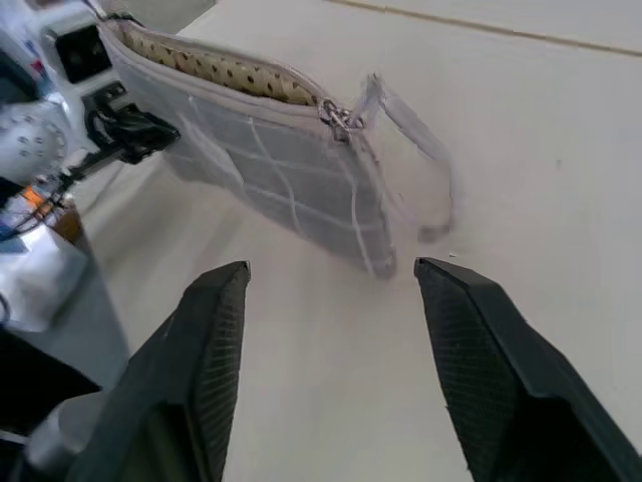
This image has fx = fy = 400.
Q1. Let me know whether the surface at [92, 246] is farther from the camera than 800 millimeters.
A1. no

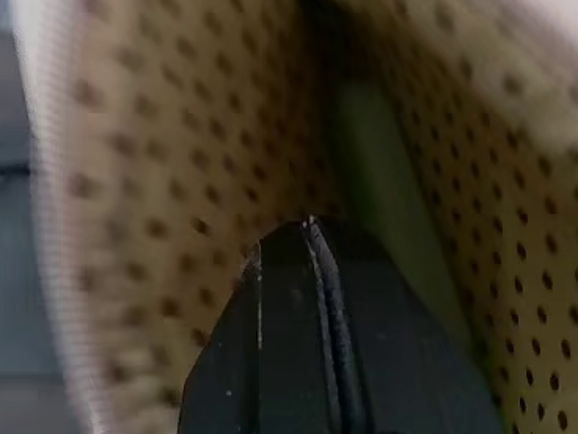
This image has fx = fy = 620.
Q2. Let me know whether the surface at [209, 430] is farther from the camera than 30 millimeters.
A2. yes

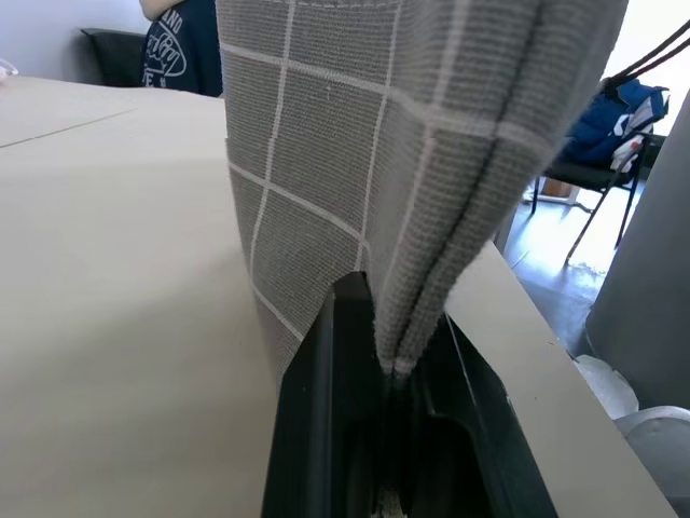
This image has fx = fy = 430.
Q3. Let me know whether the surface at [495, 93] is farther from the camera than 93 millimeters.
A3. no

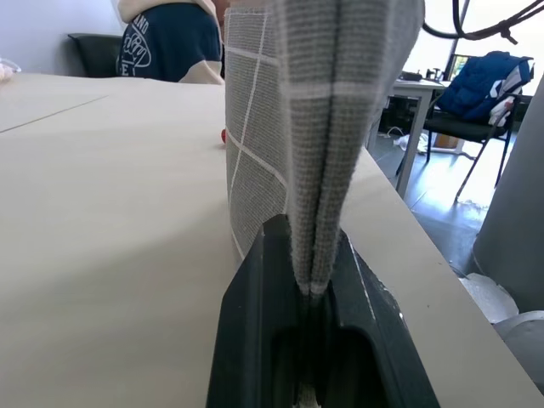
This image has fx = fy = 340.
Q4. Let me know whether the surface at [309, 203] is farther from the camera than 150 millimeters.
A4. no

